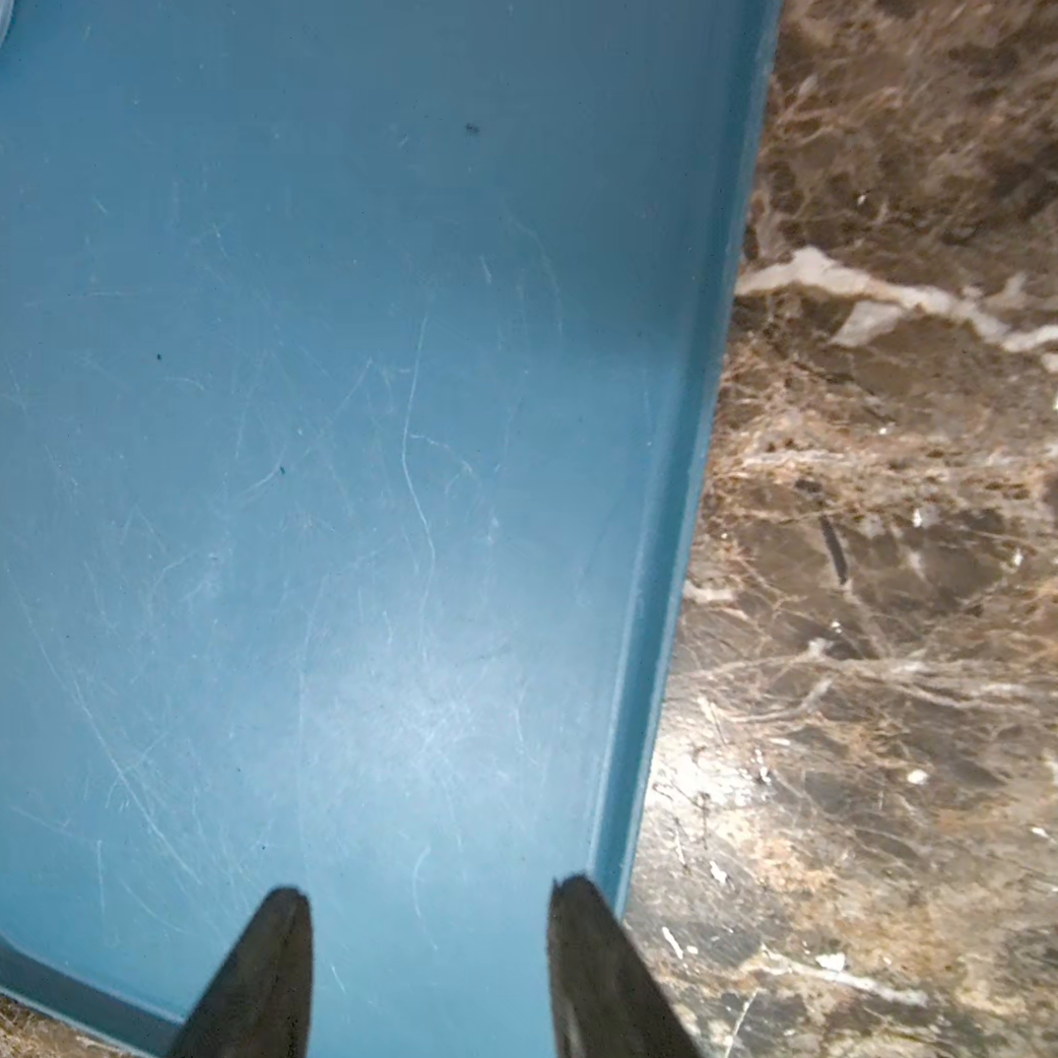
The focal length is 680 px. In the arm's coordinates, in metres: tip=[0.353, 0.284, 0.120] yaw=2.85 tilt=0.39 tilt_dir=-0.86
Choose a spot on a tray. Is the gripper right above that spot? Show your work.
Tray: at (280, 279)
Spot straight below the gripper: (545, 635)
Offset right in the image ≈ -0.074 m
Offset up in the image ≈ 0.086 m
Image right, in the arm's axes = (cos(yaw), sin(yaw)) = (cos(2.85), sin(2.85)) = (-0.958, 0.287)
Image up, in the arm's axes = (-sin(yaw), cos(yaw)) = (-0.287, -0.958)
Move = offset right × image right + offset up × image up = -0.074 × (-0.958, 0.287) + 0.086 × (-0.287, -0.958) = (0.046, -0.104) m
New position = tip + move = (0.353, 0.284) + (0.046, -0.104) = (0.399, 0.180) m
Length of the move = √(0.046² + (-0.104)²) = 0.114 m
Lined up (within 0.02 m)? 0.114 ≥ 0.02, so no
